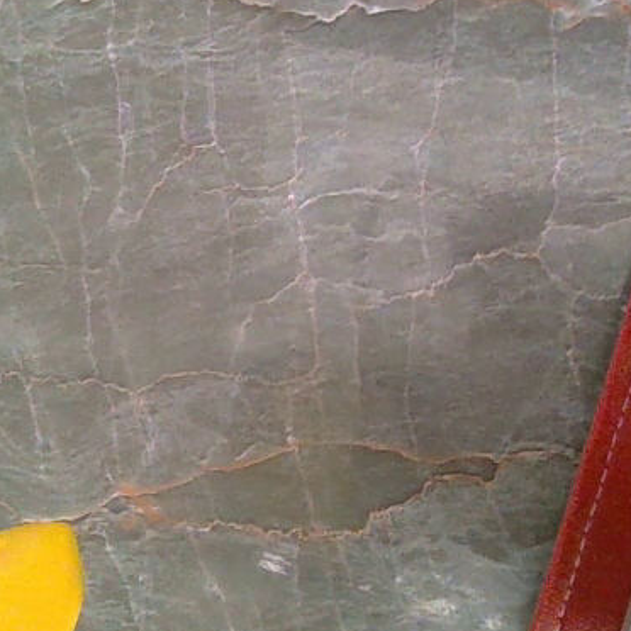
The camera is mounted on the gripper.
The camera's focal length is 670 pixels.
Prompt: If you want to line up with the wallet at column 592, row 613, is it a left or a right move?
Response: Right.

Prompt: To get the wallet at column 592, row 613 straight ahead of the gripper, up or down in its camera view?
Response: Down.

